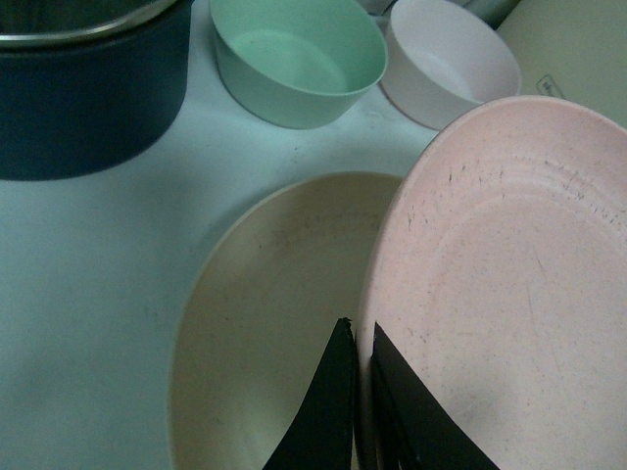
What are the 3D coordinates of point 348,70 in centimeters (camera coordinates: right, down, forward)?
(2.6, -12.8, 29.4)

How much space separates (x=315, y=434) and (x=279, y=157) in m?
0.210

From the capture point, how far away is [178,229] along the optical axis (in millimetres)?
210

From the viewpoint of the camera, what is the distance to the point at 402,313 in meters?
0.124

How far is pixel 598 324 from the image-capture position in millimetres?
162

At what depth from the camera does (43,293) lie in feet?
0.574

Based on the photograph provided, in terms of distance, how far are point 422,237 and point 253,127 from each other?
16.4cm

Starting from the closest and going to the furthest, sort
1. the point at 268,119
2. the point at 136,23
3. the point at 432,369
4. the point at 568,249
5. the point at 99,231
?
the point at 432,369
the point at 136,23
the point at 568,249
the point at 99,231
the point at 268,119

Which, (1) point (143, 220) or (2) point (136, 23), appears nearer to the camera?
(2) point (136, 23)

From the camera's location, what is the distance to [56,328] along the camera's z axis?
170mm

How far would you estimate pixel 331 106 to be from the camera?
0.245 meters

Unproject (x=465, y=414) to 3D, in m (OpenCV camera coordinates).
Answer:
(0.049, 0.056, 0.125)

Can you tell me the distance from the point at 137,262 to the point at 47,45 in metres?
0.100

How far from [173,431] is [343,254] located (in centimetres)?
12.2

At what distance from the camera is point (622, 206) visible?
18.3 cm

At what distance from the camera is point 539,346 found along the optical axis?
14.5 centimetres

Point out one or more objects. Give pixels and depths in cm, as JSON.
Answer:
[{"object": "table", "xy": [87, 274], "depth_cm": 18.5}, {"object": "green bowl", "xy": [299, 59], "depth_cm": 30.0}, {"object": "cream plate", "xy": [264, 324], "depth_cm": 19.0}, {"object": "dark pot", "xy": [87, 88], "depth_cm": 15.7}]

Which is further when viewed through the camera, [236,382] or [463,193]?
[236,382]
